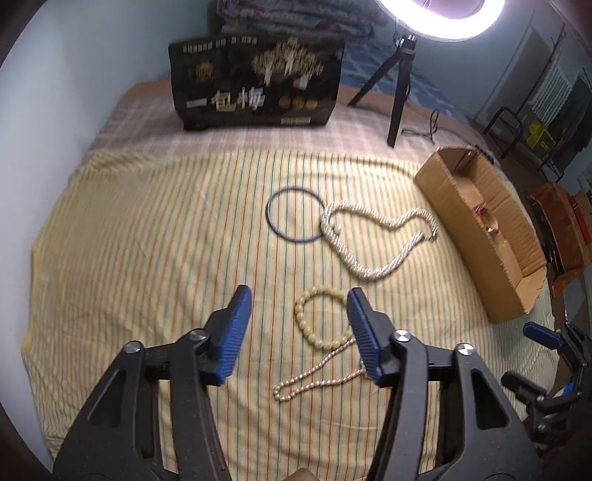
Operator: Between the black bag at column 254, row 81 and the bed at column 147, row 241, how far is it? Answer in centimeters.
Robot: 24.4 centimetres
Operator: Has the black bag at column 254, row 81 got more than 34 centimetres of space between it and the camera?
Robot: no
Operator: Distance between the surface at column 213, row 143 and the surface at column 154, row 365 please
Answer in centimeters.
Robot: 29.6 centimetres
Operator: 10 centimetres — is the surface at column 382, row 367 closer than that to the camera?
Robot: yes
